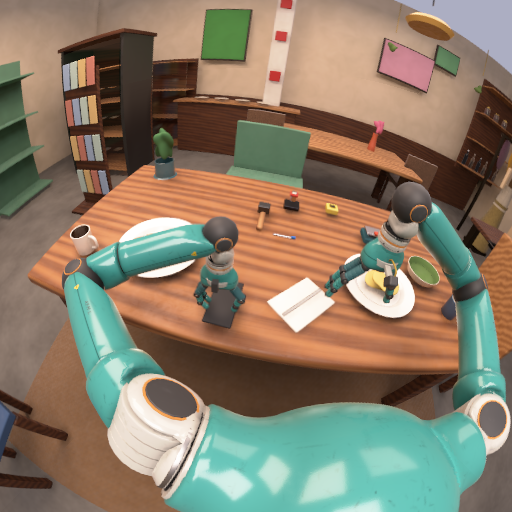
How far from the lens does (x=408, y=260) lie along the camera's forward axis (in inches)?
37.37

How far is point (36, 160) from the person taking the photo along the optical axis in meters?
2.607

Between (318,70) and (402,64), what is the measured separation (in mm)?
1396

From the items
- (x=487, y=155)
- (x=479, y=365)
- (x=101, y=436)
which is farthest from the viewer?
(x=487, y=155)

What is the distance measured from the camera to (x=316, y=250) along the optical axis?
910mm

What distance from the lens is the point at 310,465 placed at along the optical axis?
5.71 inches

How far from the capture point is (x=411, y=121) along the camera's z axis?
3.069m

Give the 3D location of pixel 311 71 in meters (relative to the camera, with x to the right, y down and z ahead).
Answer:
(0.875, -2.909, 2.931)

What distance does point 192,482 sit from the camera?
133 millimetres

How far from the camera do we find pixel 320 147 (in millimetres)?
2068

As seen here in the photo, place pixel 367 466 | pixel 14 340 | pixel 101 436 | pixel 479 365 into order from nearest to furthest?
1. pixel 367 466
2. pixel 479 365
3. pixel 101 436
4. pixel 14 340

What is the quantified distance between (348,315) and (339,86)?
3.852 metres

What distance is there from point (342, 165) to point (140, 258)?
4.183 m

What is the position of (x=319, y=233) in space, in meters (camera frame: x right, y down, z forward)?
(0.271, -0.096, 0.997)

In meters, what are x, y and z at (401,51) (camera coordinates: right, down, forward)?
(2.242, -3.151, 2.236)

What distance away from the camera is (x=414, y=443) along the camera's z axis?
0.141m

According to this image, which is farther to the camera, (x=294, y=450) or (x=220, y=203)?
(x=220, y=203)

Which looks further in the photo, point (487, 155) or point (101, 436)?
point (487, 155)

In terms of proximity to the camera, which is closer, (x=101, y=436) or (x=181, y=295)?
(x=181, y=295)

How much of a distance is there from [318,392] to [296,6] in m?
4.681

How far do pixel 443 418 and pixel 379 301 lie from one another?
56.0 centimetres

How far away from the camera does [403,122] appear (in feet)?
10.255

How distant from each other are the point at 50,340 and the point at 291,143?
2291 millimetres
